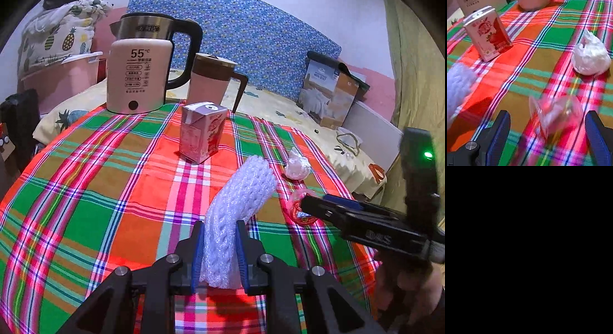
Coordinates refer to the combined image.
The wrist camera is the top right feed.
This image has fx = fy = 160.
Is the white wad seen at (591,57) small enough across to fit a 6 cm opening?

yep

Which one is more in the foreground, the strawberry carton seen at (488,37) or the white wad seen at (591,57)?

The white wad, I think.

